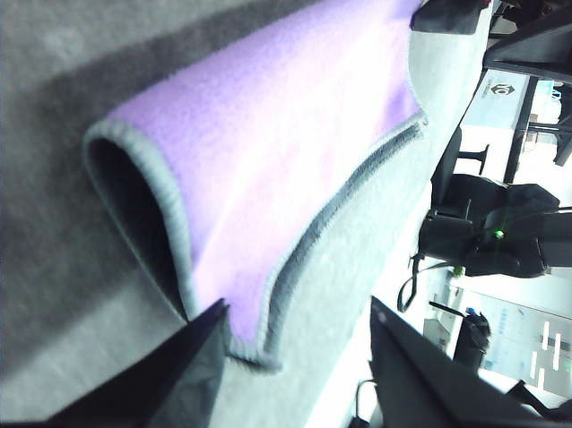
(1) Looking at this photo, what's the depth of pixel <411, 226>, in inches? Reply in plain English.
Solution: In this image, the depth of pixel <411, 226> is roughly 19.4in.
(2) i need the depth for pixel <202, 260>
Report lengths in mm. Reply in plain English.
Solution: The estimated depth of pixel <202, 260> from the camera is 122mm.
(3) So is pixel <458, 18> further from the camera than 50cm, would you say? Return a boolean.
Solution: False
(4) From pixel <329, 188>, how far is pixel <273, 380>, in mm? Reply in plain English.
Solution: The distance of pixel <329, 188> from pixel <273, 380> is about 116mm.
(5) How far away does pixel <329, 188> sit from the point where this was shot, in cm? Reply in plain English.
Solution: Measured from the camera, pixel <329, 188> is 22.5cm away.
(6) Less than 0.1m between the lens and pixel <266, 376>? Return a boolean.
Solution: False
